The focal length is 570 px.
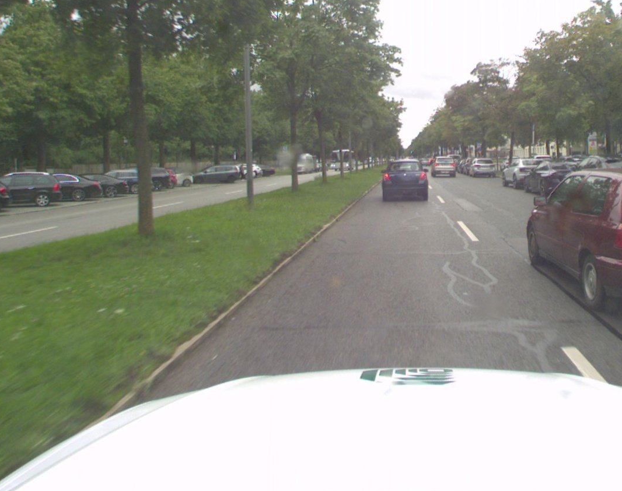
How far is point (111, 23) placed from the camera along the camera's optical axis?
28.4 feet

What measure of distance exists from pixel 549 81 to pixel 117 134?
1549 inches

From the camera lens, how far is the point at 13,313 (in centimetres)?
580

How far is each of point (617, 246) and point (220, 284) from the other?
4055 mm

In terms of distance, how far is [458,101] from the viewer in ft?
175

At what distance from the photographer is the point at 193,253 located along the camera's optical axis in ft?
28.9

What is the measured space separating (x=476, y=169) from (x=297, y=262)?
1436 inches

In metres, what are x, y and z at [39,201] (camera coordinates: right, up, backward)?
(-12.07, 2.19, -28.14)

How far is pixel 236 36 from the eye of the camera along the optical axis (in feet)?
33.7

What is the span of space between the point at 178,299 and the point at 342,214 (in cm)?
995

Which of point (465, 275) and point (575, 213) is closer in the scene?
point (575, 213)

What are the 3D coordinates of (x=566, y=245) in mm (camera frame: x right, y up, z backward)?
(2869, -22, -6037)

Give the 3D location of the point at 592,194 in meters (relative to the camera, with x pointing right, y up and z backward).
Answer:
(2.93, 0.50, -5.49)

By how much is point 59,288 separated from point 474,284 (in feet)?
15.1

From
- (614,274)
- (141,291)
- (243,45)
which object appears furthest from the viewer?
(243,45)

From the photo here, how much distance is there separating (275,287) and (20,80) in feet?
84.9

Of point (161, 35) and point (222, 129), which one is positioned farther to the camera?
point (222, 129)

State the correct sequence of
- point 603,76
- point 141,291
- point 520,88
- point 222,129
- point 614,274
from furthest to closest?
1. point 222,129
2. point 520,88
3. point 603,76
4. point 141,291
5. point 614,274

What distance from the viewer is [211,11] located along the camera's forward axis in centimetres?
730

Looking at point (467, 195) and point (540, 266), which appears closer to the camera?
point (540, 266)

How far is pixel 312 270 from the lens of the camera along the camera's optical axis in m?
8.04

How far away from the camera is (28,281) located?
7.16 meters

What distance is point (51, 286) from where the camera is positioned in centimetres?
690
